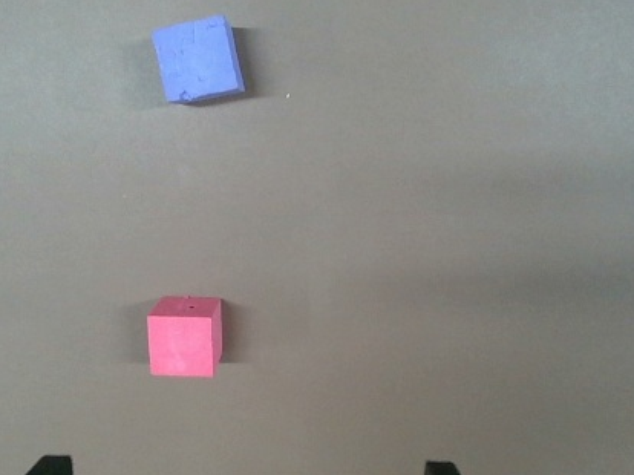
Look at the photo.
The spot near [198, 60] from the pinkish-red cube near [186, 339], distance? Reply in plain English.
The vector from the spot near [198, 60] to the pinkish-red cube near [186, 339] has a length of 24.5 cm.
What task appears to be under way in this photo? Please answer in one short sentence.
A gripper appears to be positioned above a surface to pick up or arrange coloured blocks.
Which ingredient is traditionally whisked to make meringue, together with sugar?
Egg whites
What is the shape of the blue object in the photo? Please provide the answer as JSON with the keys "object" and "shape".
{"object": "blue object", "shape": "cube"}
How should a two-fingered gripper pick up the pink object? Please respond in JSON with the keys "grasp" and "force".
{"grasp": "close the fingers on two opposite vertical sides", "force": "gentle but firm"}
